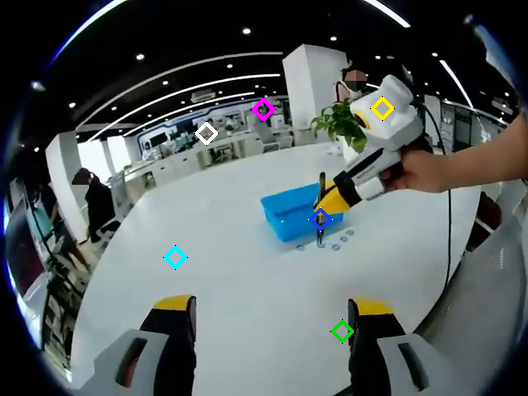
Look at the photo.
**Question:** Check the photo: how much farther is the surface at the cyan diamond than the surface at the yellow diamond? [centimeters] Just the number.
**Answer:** 22.4

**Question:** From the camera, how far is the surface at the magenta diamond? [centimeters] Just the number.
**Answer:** 469.2

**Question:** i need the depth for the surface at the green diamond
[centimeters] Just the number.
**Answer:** 17.8

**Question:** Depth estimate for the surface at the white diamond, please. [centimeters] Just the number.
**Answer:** 437.0

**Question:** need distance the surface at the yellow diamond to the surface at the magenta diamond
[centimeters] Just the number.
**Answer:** 552.5

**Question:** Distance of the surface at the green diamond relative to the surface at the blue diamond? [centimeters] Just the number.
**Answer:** 16.5

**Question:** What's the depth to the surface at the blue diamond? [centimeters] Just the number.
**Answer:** 25.0

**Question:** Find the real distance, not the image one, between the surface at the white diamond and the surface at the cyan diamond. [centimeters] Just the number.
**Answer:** 496.3

